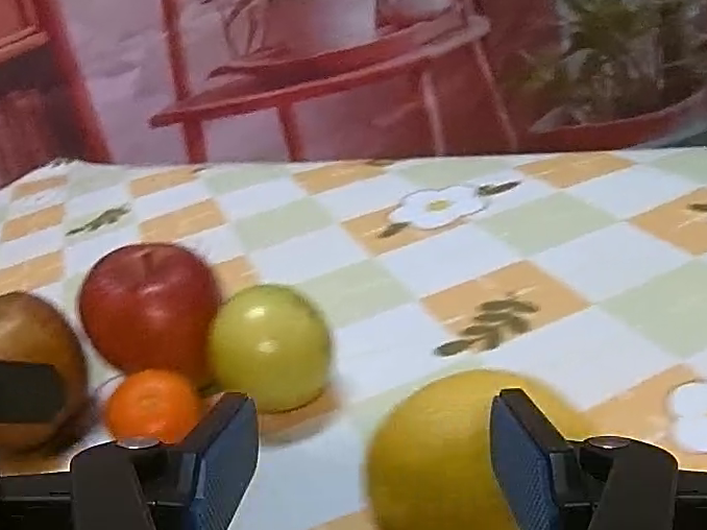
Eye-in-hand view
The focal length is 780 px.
Any idea how wide the green apple at (271, 340) is in m? Just the number. 0.045
Estimate the distance from the camera to the lemon at (434, 496). (Unit: m) Just the number. 0.172
Not the pixel distance, the real one: how far is the lemon at (434, 496) from the green apple at (271, 340) in m? Just the number. 0.113
Camera-to-green apple at (271, 340) range in m? Just the number. 0.271
